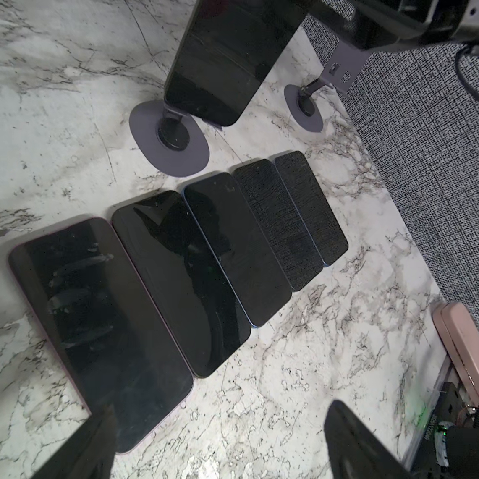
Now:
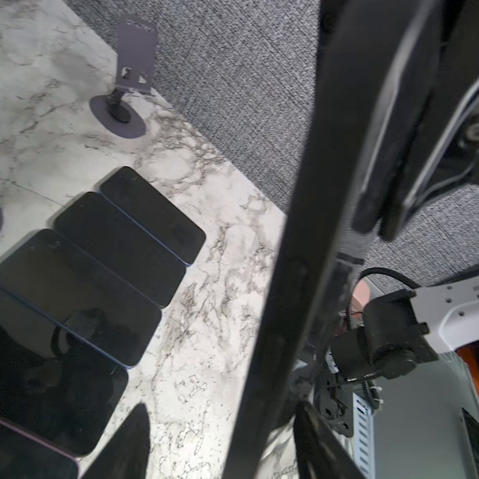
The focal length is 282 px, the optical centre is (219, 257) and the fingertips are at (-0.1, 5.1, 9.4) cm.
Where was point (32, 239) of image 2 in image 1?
[216, 177]
